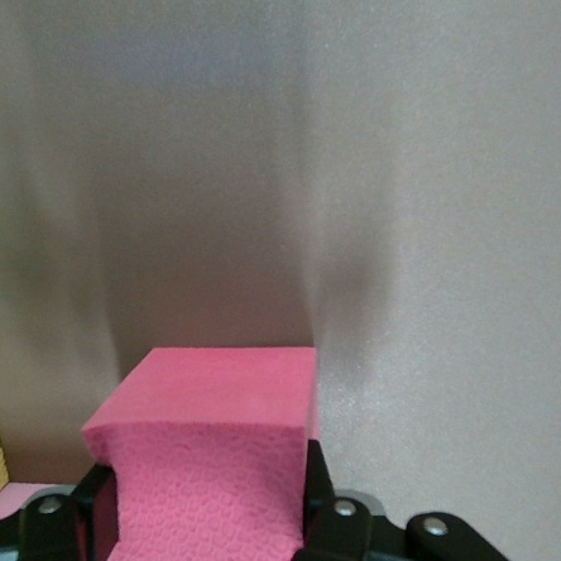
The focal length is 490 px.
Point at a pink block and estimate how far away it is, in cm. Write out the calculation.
Pixel: (201, 434)
Edges: (117, 471), (304, 469)
Apparent span = √((304 - 117)² + (471 - 469)²) = 187 px
True span ≈ 4.8 cm
Distance from the camera = focal length · true span / apparent span = 490 · 4.8 / 187 = 12.6 cm
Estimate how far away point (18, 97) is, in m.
0.162
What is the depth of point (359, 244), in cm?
16.5
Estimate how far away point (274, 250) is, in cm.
16.8
